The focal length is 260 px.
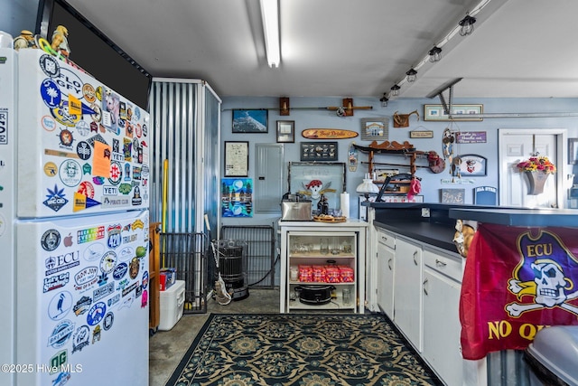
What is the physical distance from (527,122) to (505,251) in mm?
3478

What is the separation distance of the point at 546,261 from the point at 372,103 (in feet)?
9.28

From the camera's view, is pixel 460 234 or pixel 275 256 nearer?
pixel 460 234

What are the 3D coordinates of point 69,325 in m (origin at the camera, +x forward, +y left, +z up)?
(0.92, 0.79, -0.48)

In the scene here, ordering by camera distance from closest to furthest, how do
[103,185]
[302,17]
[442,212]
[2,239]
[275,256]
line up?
[2,239]
[103,185]
[302,17]
[442,212]
[275,256]

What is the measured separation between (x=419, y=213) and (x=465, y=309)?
1747 millimetres

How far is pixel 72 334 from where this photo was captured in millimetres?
934

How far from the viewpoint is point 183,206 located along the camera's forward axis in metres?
2.85

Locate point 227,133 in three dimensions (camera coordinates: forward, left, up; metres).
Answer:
(3.44, 0.83, 0.80)

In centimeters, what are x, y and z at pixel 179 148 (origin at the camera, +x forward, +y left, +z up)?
(285, 122, 49)

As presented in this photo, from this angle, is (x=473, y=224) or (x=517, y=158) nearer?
(x=473, y=224)

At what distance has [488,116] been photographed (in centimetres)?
316

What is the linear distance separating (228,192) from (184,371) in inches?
81.3

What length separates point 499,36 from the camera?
6.70 ft

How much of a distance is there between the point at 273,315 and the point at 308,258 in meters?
0.77

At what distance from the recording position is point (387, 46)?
223 cm

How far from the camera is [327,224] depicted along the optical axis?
265 centimetres

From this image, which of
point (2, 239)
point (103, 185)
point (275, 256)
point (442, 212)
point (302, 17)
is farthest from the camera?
point (275, 256)

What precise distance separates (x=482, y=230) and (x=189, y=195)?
2615 millimetres

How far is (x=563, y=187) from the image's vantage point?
3320mm

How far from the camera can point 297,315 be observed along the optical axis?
2586 millimetres

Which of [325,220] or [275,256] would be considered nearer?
[325,220]

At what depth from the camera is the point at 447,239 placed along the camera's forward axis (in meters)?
1.55
